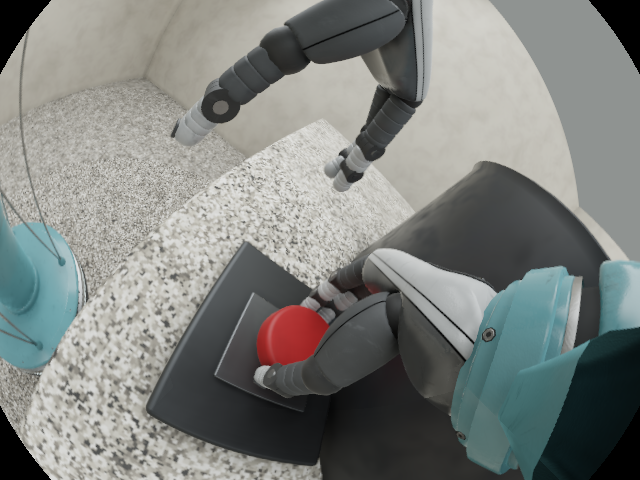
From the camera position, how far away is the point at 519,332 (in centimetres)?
2.9

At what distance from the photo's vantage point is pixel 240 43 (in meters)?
1.063

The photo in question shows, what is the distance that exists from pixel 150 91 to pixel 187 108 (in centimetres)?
45.4

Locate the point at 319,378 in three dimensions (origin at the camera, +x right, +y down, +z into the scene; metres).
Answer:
(0.000, 0.061, 0.082)

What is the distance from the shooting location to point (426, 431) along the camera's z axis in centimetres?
10.2

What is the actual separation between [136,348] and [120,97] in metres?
2.065

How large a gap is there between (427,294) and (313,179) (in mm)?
453

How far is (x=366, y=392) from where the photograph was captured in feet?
0.531

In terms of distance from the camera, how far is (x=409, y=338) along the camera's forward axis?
0.062 m

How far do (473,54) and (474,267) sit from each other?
5.645ft

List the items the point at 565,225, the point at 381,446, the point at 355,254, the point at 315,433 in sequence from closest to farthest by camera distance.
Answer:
1. the point at 565,225
2. the point at 381,446
3. the point at 315,433
4. the point at 355,254

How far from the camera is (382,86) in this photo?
10.6 cm

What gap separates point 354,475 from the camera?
0.372ft

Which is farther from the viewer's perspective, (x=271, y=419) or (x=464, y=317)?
(x=271, y=419)

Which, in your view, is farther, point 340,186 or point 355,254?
point 355,254

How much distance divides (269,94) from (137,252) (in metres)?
1.589

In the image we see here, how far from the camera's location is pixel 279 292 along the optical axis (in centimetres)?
22.3

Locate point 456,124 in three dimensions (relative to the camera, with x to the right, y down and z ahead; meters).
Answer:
(0.971, -0.821, 1.178)

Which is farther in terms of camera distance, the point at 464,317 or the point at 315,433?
the point at 315,433

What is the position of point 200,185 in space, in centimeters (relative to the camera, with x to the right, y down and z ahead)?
(-73.6, -33.6, 117.0)

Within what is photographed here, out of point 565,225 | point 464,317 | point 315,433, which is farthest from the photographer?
point 315,433

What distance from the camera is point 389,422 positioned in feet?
0.418

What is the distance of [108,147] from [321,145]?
128.5 cm
